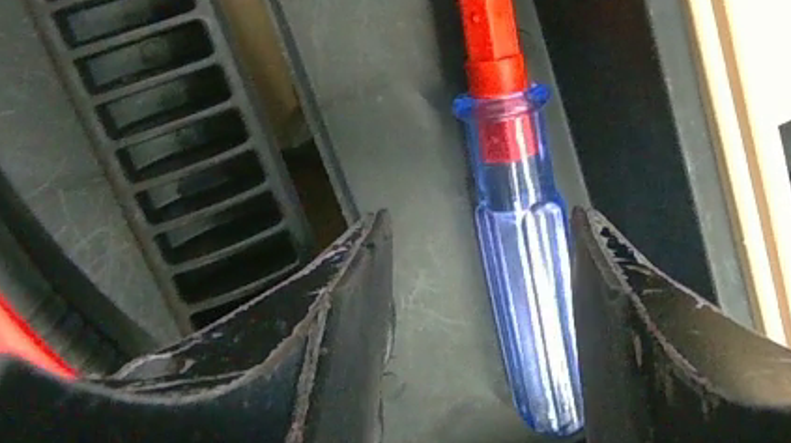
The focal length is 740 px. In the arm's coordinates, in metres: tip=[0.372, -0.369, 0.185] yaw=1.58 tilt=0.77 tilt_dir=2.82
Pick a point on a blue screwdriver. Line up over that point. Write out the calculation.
Blue screwdriver: at (518, 202)
Going straight down, the gripper lands at: (431, 183)
Offset right in the picture ≈ 0.018 m
Offset up in the picture ≈ -0.003 m
Picture right, in the arm's axes = (cos(yaw), sin(yaw)) = (cos(1.58), sin(1.58)) = (-0.009, 1.000)
Picture up, in the arm's axes = (-sin(yaw), cos(yaw)) = (-1.000, -0.009)
Move = offset right × picture right + offset up × picture up = 0.018 × (-0.009, 1.000) + (-0.003) × (-1.000, -0.009) = (0.003, 0.018) m
Goal = tip + move = (0.372, -0.369) + (0.003, 0.018) = (0.375, -0.351) m
Distance to move = √(0.003² + 0.018²) = 0.018 m
Lined up before the move (within 0.02 m)? 0.018 < 0.02, so yes
